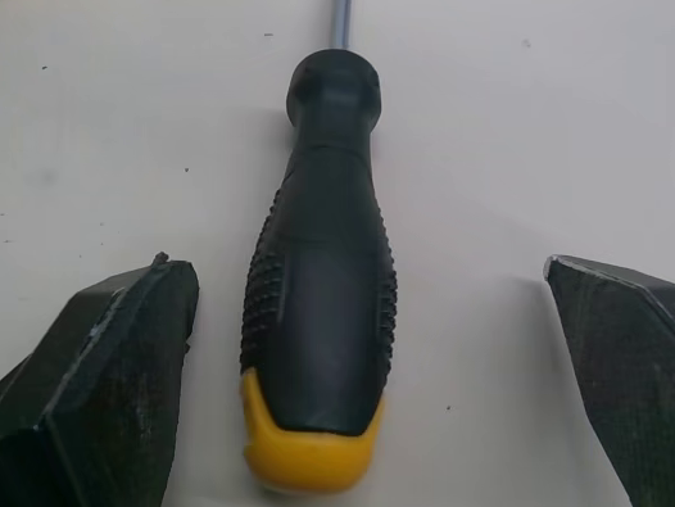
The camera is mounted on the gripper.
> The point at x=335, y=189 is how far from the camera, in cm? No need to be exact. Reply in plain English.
Measured from the camera, the point at x=335, y=189 is 9cm away.
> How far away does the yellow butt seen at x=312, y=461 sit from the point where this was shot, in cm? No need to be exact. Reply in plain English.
In camera coordinates, the yellow butt seen at x=312, y=461 has a depth of 7cm.
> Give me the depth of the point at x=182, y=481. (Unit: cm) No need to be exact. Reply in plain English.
Looking through the camera, the point at x=182, y=481 is about 8cm away.
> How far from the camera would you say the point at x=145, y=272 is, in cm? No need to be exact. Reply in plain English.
The distance between the lens and the point at x=145, y=272 is 8cm.
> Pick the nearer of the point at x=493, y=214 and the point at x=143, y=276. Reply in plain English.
Checking the point at x=493, y=214 against the point at x=143, y=276, the one with less depth is the point at x=143, y=276.
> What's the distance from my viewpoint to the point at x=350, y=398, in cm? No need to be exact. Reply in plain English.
The point at x=350, y=398 is at a depth of 7cm.
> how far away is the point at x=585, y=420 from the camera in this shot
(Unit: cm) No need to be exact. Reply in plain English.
The distance from the camera to the point at x=585, y=420 is 9cm.
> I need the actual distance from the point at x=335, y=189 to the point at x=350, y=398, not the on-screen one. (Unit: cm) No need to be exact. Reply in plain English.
Straight-line distance, the point at x=335, y=189 to the point at x=350, y=398: 4cm.
